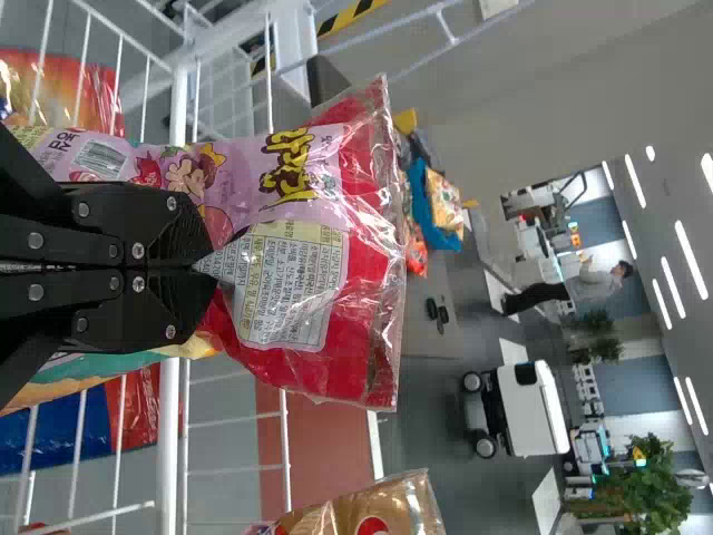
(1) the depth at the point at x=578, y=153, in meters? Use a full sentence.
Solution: The photo places the point at x=578, y=153 at a depth of 1.74 meters.
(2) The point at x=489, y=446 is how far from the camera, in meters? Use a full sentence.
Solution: The point at x=489, y=446 appears at a camera distance of 3.56 meters.
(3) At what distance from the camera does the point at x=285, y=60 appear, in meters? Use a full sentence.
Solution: The camera's distance to the point at x=285, y=60 comes out to 1.52 meters.
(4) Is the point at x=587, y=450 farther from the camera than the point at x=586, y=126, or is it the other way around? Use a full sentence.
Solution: Depth comparison of the point at x=587, y=450 and the point at x=586, y=126: the farther is the point at x=587, y=450.
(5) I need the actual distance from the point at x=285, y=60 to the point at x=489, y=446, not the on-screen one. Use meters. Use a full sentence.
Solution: The Euclidean distance from the point at x=285, y=60 to the point at x=489, y=446 measures 3.27 meters.
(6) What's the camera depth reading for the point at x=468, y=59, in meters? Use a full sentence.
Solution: Judging by eye, the point at x=468, y=59 is 1.49 meters from the camera.
